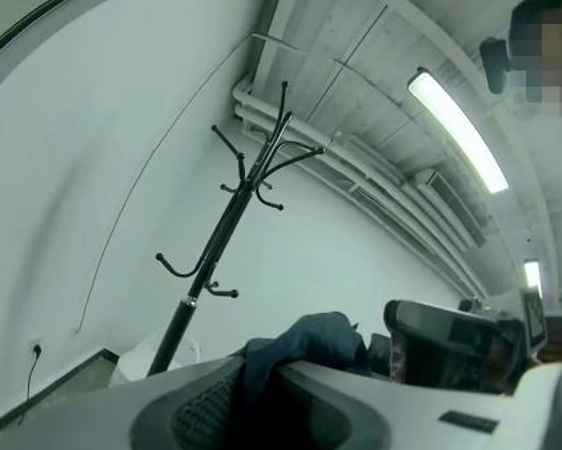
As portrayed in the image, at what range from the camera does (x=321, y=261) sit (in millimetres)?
1997

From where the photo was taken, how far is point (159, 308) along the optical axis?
138.8 cm

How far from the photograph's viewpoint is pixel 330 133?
2117mm

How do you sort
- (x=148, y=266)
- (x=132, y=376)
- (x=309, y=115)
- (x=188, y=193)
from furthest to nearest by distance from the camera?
(x=309, y=115), (x=188, y=193), (x=148, y=266), (x=132, y=376)

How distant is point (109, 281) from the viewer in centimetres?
100.1

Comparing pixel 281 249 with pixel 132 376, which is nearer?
pixel 132 376

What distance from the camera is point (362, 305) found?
2.048m

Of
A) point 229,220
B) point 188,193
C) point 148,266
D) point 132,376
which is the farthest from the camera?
point 188,193

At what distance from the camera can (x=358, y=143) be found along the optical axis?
1.979m

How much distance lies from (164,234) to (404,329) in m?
1.785

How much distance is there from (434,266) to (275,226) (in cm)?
247.1

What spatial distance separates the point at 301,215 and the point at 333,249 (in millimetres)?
489

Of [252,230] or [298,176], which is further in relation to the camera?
[298,176]

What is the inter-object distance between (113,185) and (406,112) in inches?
84.96

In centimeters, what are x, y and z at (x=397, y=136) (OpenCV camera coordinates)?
(111.2, -85.8, 179.4)

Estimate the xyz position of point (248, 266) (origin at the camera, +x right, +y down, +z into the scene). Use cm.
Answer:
(-28.7, 37.2, 174.0)

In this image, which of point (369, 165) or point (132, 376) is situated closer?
point (132, 376)

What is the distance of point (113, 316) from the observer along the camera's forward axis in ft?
3.938

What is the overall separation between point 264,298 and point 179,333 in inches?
52.34

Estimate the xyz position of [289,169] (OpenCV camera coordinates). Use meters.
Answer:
(0.096, -0.583, 2.134)

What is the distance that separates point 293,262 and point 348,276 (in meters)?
0.644

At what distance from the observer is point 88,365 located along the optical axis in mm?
881

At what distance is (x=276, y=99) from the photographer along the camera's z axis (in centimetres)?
196.6
